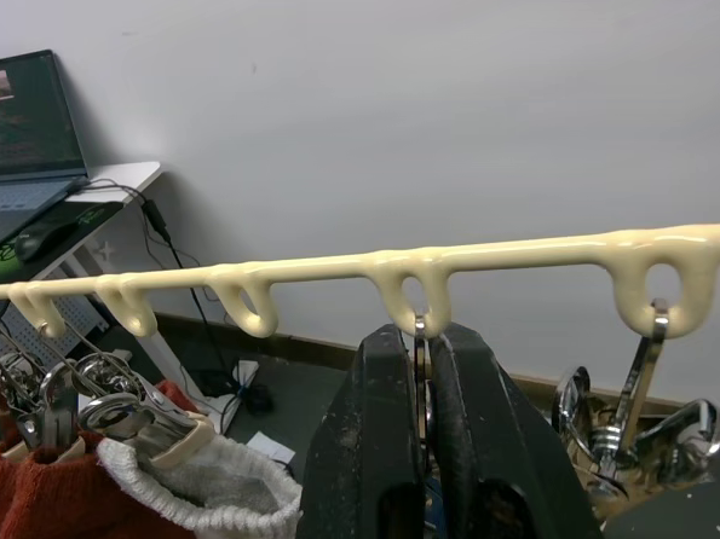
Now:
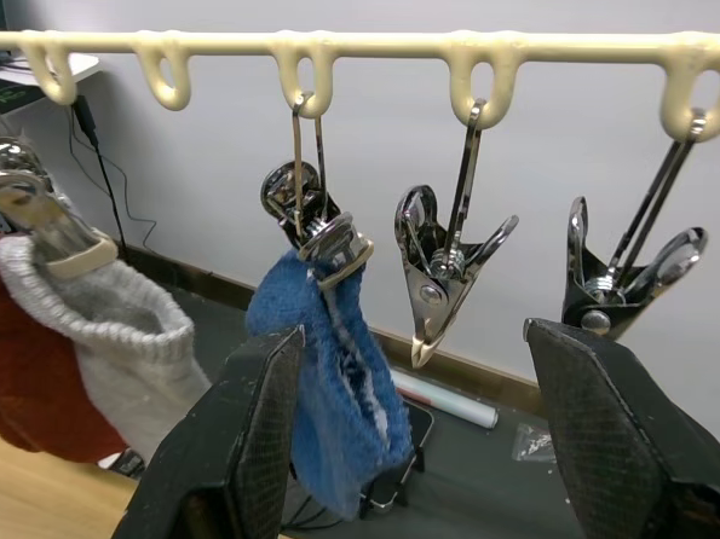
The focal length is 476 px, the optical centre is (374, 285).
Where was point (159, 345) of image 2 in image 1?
[276, 525]
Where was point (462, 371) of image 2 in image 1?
hidden
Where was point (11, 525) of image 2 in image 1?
out of view
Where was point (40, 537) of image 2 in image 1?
out of view
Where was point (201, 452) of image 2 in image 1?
on the gripper
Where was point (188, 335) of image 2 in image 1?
[302, 506]
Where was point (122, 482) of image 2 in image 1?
out of view
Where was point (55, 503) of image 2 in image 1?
out of view
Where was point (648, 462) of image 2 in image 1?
on the gripper
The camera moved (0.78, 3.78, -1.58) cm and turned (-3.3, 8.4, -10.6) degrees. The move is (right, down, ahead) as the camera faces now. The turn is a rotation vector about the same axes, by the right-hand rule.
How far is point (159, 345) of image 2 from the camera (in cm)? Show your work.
Same point in image 1: (276, 525)
Lens distortion: small
Without the rotation = (276, 525) rotated by (3.3, -8.4, 10.6) degrees = (163, 473)
Parallax in y = 473 - 345 = 128 px
Pixels from centre = 473 - 285 = 188 px
Depth = (focal length * move down - pixels from centre * move ahead) / parallax = (476 * 3.78 - 188 * (-1.58)) / 128 = (1799.28 - (-297.04)) / 128 = 2096.32 / 128 = 16.4 cm
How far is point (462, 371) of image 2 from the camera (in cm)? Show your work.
Same point in image 1: hidden, so can't triangulate
Depth ≈ 101.6 cm
